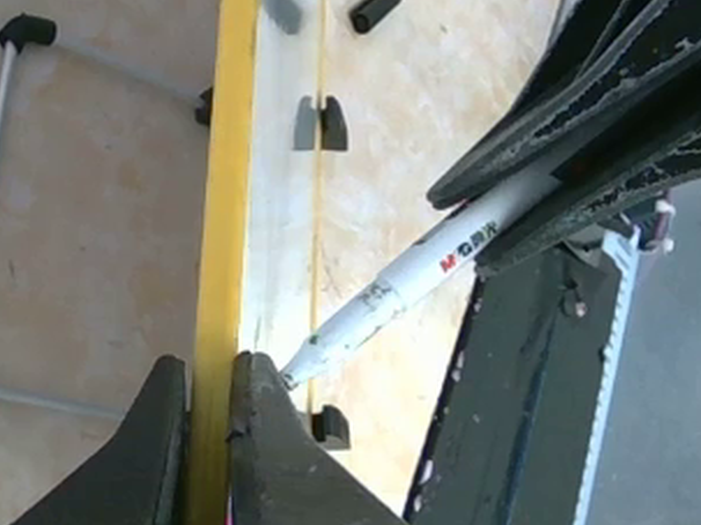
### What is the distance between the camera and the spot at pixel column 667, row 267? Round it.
74 cm.

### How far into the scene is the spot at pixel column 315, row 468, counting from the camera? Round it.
About 10 cm from the camera.

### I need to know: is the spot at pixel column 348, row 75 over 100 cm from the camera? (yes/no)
No.

